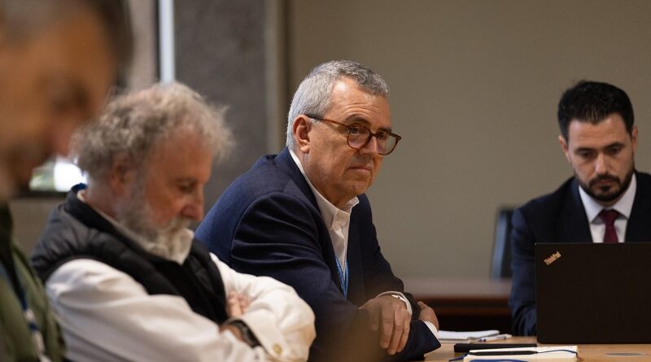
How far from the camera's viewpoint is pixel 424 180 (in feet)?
42.8

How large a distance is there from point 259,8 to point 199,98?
27.3 feet

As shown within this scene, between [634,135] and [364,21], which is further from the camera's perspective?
[364,21]

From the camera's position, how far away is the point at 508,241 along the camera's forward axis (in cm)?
1049

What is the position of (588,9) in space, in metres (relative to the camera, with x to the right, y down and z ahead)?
(1.78, -1.16, 12.68)

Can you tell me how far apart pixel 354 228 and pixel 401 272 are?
7093mm

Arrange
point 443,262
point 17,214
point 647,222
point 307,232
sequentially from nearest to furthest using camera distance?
point 307,232
point 647,222
point 17,214
point 443,262

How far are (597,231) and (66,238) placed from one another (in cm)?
436

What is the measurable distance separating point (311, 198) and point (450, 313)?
11.4ft

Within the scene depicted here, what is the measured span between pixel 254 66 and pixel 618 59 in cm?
249

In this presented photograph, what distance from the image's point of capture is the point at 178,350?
327 cm

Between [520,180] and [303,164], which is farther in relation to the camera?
[520,180]

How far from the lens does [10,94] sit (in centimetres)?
216

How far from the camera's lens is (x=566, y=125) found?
295 inches

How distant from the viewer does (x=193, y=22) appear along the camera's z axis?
1186 centimetres

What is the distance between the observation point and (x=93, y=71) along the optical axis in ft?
7.60

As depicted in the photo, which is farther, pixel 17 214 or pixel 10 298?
pixel 17 214

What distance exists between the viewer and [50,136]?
7.41ft

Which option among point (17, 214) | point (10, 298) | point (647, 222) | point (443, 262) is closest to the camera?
point (10, 298)

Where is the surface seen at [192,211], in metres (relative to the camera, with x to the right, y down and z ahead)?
(-0.25, 0.06, 3.53)

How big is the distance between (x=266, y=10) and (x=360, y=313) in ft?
23.8

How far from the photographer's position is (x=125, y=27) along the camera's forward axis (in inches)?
94.0

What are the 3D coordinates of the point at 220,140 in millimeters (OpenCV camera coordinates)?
(-202, -78, 3598)
